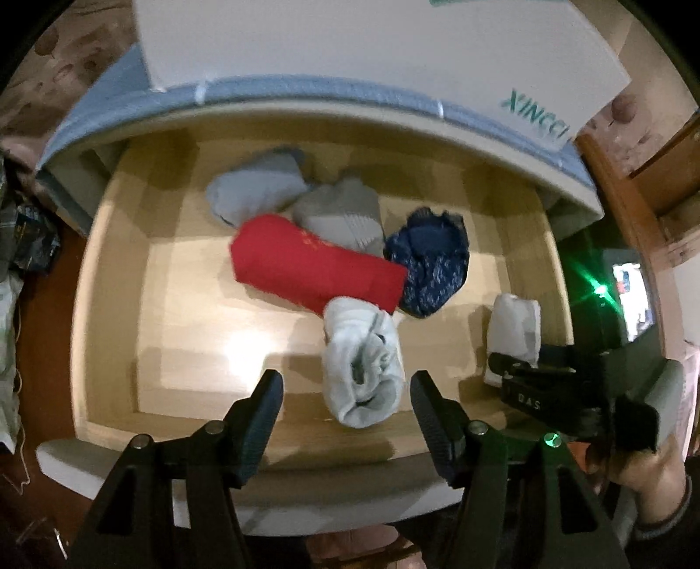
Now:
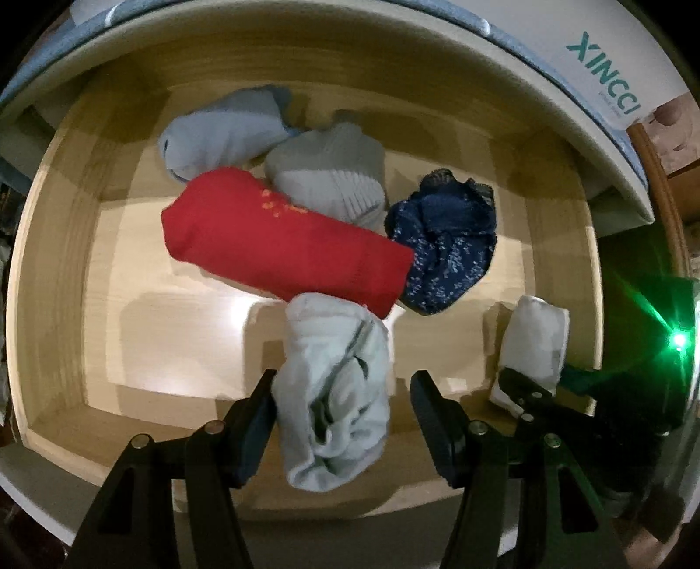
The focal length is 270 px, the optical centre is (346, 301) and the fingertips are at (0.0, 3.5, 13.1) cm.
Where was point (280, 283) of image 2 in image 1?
[318, 295]
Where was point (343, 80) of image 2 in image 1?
[341, 139]
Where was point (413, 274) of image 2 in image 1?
[408, 286]
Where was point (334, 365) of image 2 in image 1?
[363, 339]
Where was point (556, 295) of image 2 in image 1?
[528, 291]
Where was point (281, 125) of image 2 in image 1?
[302, 181]
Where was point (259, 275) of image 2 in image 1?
[303, 290]
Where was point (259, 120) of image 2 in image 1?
[286, 177]
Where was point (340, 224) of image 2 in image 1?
[354, 253]
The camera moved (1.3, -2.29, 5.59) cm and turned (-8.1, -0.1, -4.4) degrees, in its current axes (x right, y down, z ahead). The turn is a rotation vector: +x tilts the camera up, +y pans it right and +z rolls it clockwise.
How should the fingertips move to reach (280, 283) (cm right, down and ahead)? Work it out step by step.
In image 1: (318, 295)
Lens distortion: small
Without the rotation = (318, 295) rotated by (8.1, 0.1, 4.4) degrees = (320, 254)
Shift in x = 320 - 280 = 40 px
Pixels from centre = 320 - 346 = -26 px
Depth = (focal length * move right - pixels from centre * move ahead) / shift = (270 * 1.3 - (-26) * 5.59) / 40 = (351 - (-145.34)) / 40 = 496.34 / 40 = 12.4 cm
Right of the camera = (x - centre x) * depth / focal length = (280 - 346) * 12.4 / 270 = -3.0 cm
Down from the camera = (y - centre y) * depth / focal length = (283 - 301) * 12.4 / 270 = -0.8 cm
From the fingertips = (right, down, depth) - fingertips = (-3.0, -0.8, 12.4) - (0.0, 3.5, 13.1) = (-3.0, -4.3, -0.7) cm
Between the fingers? no
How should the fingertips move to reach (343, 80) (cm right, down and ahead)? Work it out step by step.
In image 1: (341, 139)
Lens distortion: too large to triangulate
Estimated depth ~ 17.4 cm
Right of the camera ~ -0.3 cm
Down from the camera ~ -19.0 cm
From the fingertips = (right, down, depth) - fingertips = (-0.3, -19.0, 17.4) - (0.0, 3.5, 13.1) = (-0.3, -22.5, 4.3) cm
Between the fingers? no
